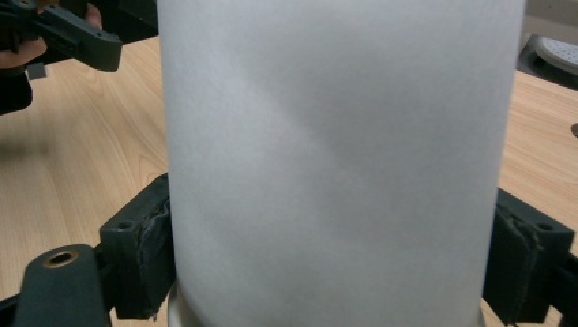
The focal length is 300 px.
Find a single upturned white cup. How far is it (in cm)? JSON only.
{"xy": [334, 149], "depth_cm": 4.6}
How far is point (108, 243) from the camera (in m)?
0.061
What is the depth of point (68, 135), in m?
0.305
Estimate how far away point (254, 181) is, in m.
0.049
